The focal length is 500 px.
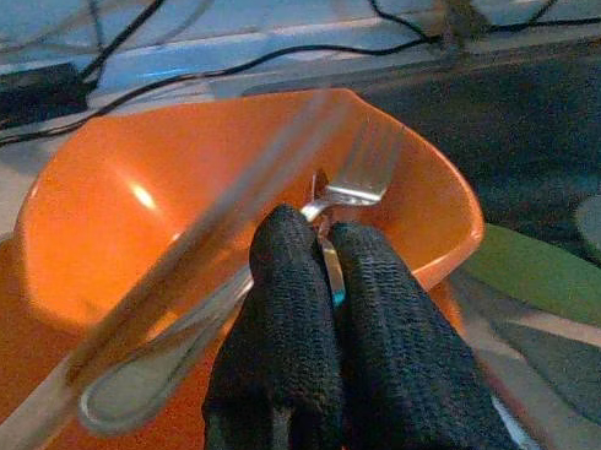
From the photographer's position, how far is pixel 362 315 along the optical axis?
6.8 cm

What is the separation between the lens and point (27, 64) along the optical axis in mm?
446

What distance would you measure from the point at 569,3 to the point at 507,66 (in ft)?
0.664

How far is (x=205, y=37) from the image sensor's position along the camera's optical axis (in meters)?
0.502

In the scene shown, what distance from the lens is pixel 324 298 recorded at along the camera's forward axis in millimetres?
71

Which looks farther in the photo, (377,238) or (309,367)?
(377,238)

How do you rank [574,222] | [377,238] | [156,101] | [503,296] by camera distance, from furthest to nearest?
[574,222] > [156,101] > [503,296] > [377,238]

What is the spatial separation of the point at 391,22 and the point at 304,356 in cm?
56.4

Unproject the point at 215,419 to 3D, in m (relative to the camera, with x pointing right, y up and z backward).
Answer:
(-0.011, -0.024, -0.061)

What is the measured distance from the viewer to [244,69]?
0.516 m

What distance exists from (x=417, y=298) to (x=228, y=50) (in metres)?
0.488

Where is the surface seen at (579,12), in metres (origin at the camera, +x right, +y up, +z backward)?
(0.372, 0.284, -0.662)

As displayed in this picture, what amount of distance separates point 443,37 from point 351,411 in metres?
0.572

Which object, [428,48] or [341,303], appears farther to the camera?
[428,48]

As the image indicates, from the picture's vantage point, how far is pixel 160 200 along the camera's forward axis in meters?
0.272

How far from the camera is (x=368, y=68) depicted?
1.736 feet

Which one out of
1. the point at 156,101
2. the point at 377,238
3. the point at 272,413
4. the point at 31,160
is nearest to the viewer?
the point at 272,413

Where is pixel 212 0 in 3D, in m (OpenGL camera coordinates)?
(-0.090, 0.228, -0.486)

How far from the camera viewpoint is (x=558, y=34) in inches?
24.46

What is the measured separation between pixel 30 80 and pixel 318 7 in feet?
0.996

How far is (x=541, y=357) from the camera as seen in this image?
0.221m

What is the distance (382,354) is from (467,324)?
18.6 centimetres

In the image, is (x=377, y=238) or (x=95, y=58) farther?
(x=95, y=58)
